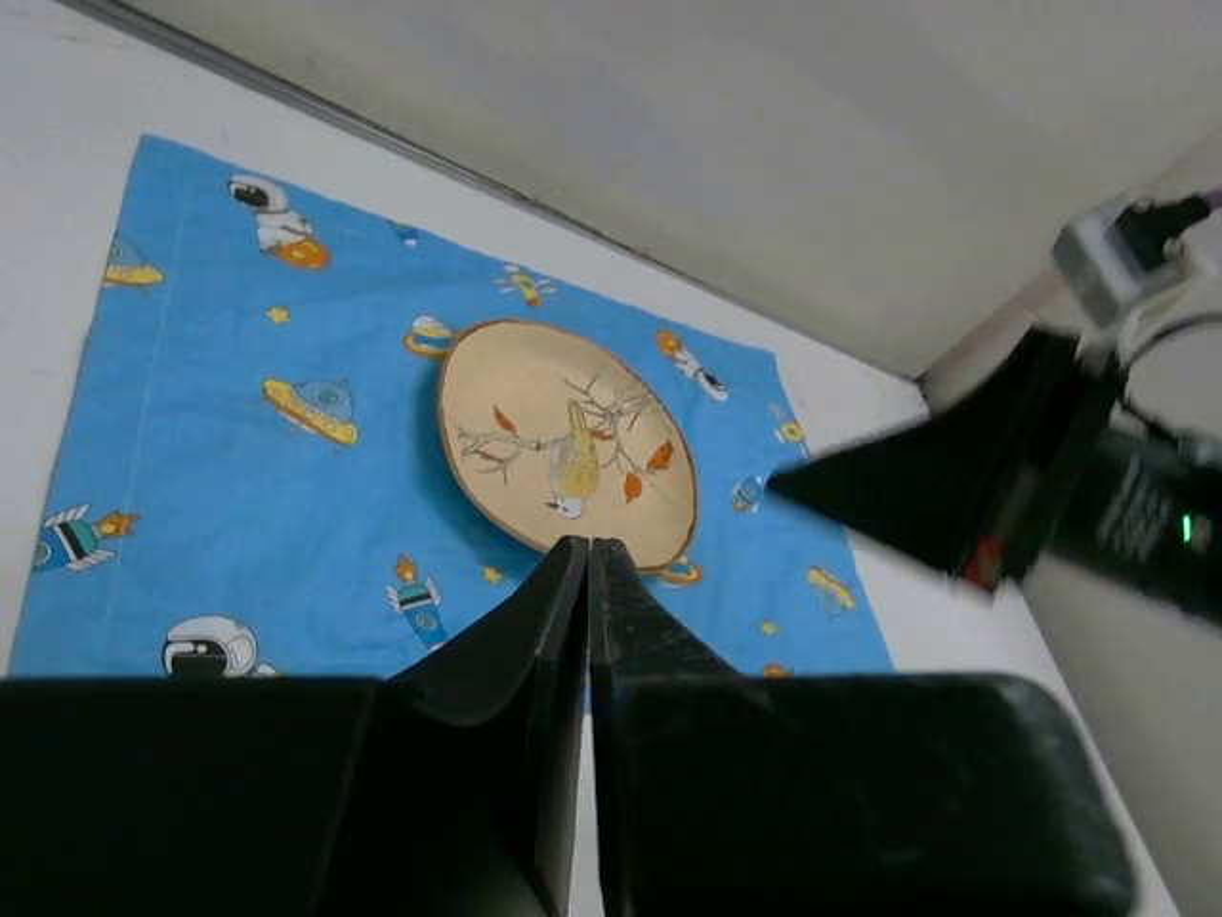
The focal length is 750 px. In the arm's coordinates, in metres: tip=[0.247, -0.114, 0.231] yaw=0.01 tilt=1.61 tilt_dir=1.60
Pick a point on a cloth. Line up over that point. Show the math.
Cloth: at (260, 514)
Going straight down, the gripper lands at: (293, 830)
Error right in the picture ≈ -0.053 m
Error up in the picture ≈ 0.135 m
Picture right, in the arm's axes = (cos(yaw), sin(yaw)) = (cos(0.01), sin(0.01)) = (1.000, 0.010)
Picture up, in the arm's axes = (-sin(yaw), cos(yaw)) = (-0.010, 1.000)
Move = error right × picture right + error up × picture up = -0.053 × (1.000, 0.010) + 0.135 × (-0.010, 1.000) = (-0.054, 0.134) m
New position = tip + move = (0.247, -0.114) + (-0.054, 0.134) = (0.193, 0.020) m
Length of the move = √((-0.054)² + 0.134²) = 0.144 m
Lined up before the move (within 0.02 m)? 0.144 ≥ 0.02, so no
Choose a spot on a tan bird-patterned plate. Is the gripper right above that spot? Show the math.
Tan bird-patterned plate: at (562, 444)
Going straight down, the gripper lands at: (293, 830)
Error right in the picture ≈ 0.106 m
Error up in the picture ≈ 0.258 m
Picture right, in the arm's axes = (cos(yaw), sin(yaw)) = (cos(0.01), sin(0.01)) = (1.000, 0.010)
Picture up, in the arm's axes = (-sin(yaw), cos(yaw)) = (-0.010, 1.000)
Move = error right × picture right + error up × picture up = 0.106 × (1.000, 0.010) + 0.258 × (-0.010, 1.000) = (0.103, 0.259) m
New position = tip + move = (0.247, -0.114) + (0.103, 0.259) = (0.350, 0.145) m
Length of the move = √(0.103² + 0.259²) = 0.279 m
Lined up (within 0.02 m)? 0.279 ≥ 0.02, so no
